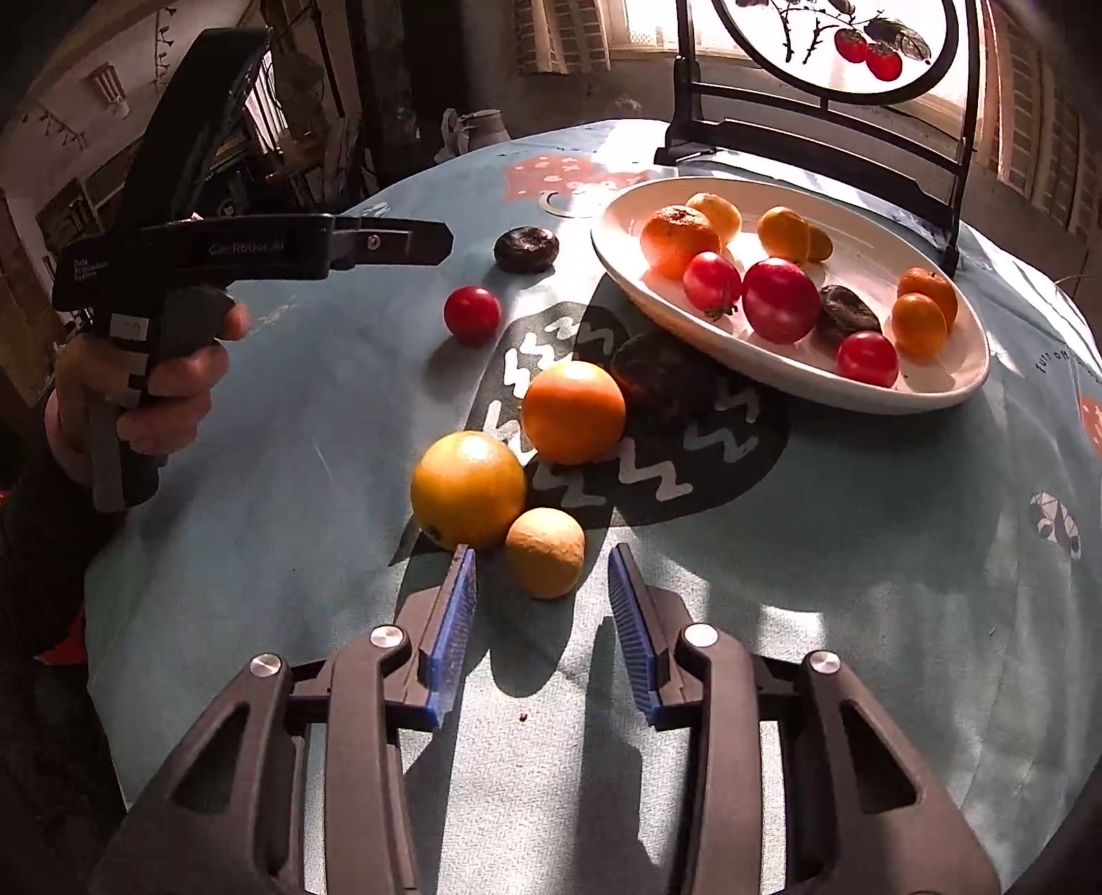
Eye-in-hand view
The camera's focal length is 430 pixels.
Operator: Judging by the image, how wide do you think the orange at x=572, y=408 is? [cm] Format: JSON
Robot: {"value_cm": 3.7}
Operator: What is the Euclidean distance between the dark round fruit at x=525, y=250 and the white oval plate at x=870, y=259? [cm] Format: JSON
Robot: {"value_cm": 25.8}
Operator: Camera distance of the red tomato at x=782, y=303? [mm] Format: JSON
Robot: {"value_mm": 158}
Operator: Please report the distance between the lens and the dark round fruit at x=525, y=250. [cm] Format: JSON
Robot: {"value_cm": 24.7}
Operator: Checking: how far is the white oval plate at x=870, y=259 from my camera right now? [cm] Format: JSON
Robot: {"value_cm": 22.5}
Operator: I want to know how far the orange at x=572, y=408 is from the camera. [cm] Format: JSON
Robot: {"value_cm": 14.2}
